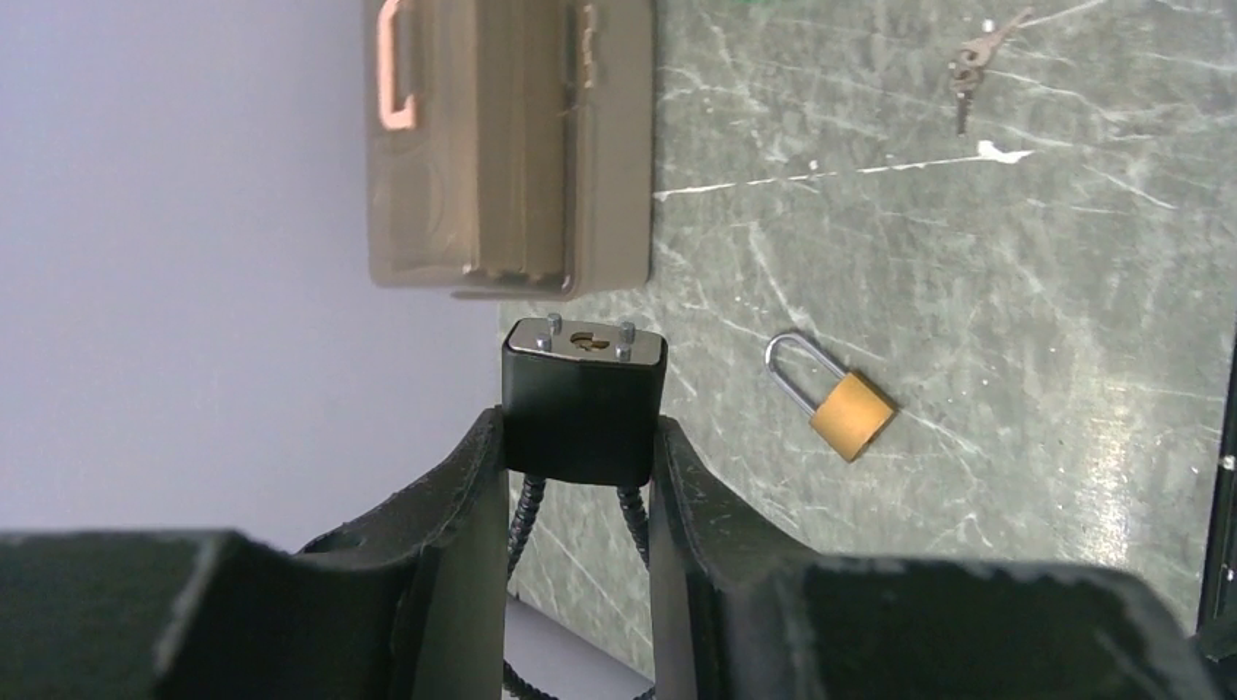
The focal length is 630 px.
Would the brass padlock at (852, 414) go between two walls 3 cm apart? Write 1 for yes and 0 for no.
0
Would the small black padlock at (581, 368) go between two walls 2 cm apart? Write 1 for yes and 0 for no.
0
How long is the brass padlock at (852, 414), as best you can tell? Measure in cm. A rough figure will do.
12
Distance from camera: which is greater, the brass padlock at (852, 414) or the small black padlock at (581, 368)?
brass padlock
